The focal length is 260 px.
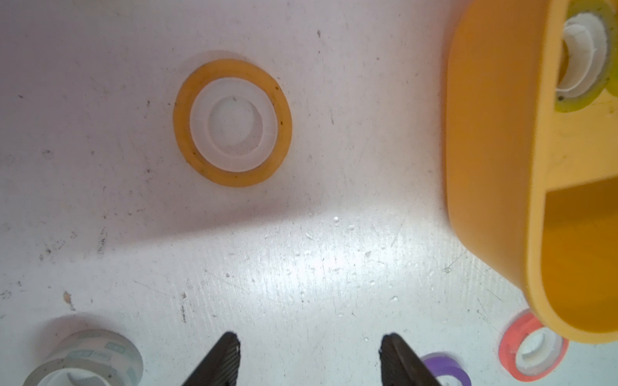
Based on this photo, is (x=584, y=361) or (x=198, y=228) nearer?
(x=198, y=228)

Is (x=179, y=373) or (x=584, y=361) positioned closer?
(x=179, y=373)

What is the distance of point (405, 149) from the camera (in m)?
0.146

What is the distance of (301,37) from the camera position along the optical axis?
126 millimetres

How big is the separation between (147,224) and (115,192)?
2.0 centimetres

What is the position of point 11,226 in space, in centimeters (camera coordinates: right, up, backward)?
(-14.0, -1.5, -12.1)

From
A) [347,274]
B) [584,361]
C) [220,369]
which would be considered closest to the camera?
[220,369]

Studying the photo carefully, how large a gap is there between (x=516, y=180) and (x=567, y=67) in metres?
0.098

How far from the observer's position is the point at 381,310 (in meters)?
0.166

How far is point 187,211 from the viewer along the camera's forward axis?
0.134 m

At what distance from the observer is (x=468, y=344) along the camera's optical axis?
0.605ft

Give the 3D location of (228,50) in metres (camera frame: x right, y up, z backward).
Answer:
(-0.037, 0.061, -0.122)

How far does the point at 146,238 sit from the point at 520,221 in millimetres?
170

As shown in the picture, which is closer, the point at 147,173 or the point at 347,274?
the point at 147,173

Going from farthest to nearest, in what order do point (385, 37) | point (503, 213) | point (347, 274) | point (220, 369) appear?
point (347, 274)
point (385, 37)
point (503, 213)
point (220, 369)

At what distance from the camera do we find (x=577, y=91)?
0.143m

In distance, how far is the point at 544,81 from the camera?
0.087m

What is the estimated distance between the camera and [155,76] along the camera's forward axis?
4.70 inches

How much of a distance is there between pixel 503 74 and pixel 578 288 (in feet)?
0.423

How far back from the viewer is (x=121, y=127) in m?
0.121

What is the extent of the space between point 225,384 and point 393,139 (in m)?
0.128

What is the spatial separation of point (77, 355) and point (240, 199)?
4.11 inches

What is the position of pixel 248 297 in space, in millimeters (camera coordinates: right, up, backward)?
(-35, -57, -149)
